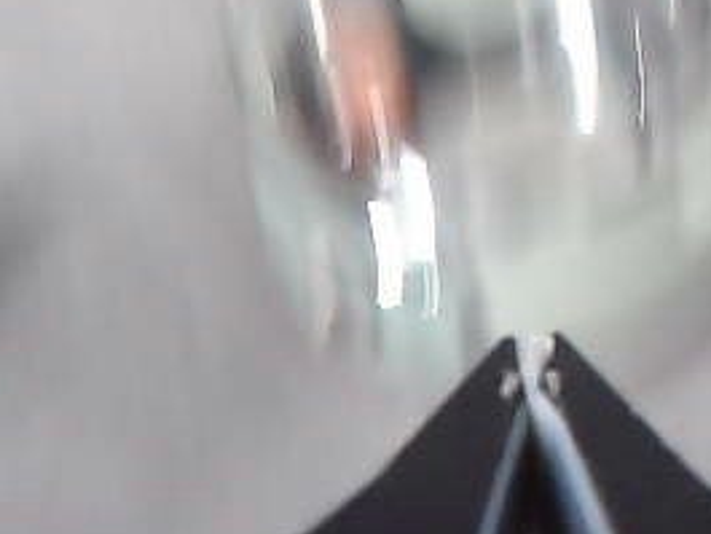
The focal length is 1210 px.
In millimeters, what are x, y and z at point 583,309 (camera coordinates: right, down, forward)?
(93, 18, 496)

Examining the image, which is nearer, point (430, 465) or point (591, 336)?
point (430, 465)

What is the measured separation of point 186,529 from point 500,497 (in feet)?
1.627

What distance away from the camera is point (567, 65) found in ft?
2.084

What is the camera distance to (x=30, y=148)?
0.735 metres

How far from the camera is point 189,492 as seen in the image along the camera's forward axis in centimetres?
58.9

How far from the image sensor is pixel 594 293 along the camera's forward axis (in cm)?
49.0

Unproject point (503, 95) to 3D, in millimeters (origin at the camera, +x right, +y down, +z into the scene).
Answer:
(79, -93, 651)

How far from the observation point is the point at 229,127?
0.711 meters

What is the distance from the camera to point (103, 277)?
0.670m

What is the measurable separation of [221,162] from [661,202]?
30.4 cm

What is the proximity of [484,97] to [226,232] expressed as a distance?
0.156 m

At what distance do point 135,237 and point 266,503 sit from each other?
179 mm

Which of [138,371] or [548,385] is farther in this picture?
[138,371]

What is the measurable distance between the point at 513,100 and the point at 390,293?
0.192m

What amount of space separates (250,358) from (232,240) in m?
0.075

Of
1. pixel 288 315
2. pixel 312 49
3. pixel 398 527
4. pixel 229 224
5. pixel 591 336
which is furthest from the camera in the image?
pixel 229 224

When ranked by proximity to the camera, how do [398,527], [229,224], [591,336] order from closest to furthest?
1. [398,527]
2. [591,336]
3. [229,224]

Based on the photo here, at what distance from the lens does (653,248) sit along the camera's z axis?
48.3 cm

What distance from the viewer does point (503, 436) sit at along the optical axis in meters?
0.105

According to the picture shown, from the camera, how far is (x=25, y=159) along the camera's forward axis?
731 mm

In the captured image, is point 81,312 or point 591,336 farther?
point 81,312

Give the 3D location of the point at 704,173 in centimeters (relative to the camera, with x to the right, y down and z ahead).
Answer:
(13.8, -3.6, 46.9)
